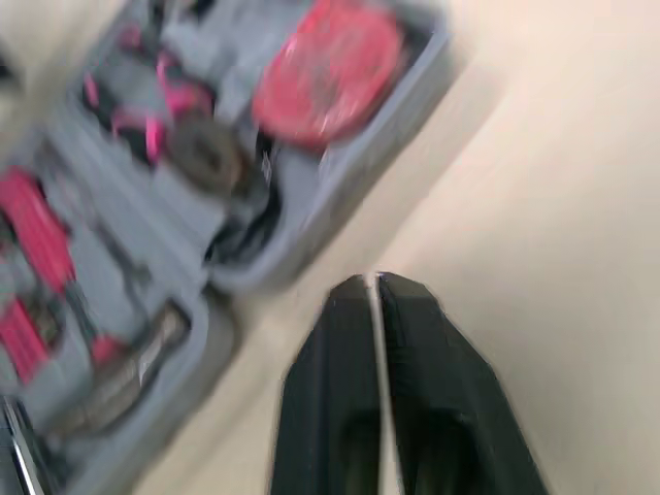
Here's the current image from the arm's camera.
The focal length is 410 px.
Is the surface at column 403, row 324 at a shallower depth than the surface at column 23, row 359? Answer yes or no. Answer: Yes.
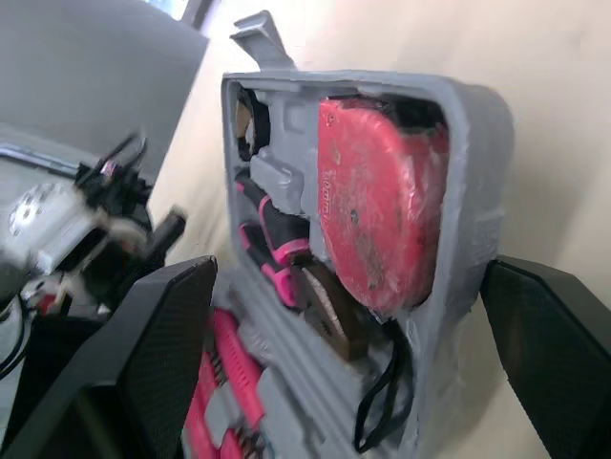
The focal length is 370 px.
Is the surface at column 271, row 241 at a shallower depth than the surface at column 350, row 317? Answer yes or no. Answer: No.
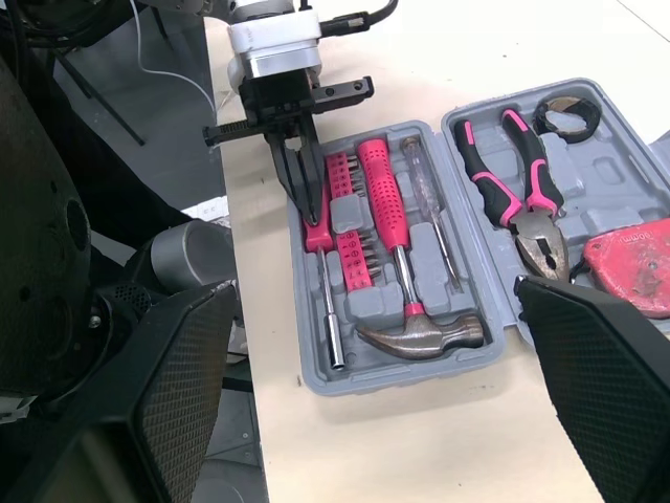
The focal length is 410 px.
Is the surface at column 278, row 40 at a shallower depth than the surface at column 532, row 308? Answer yes or no. Answer: No.
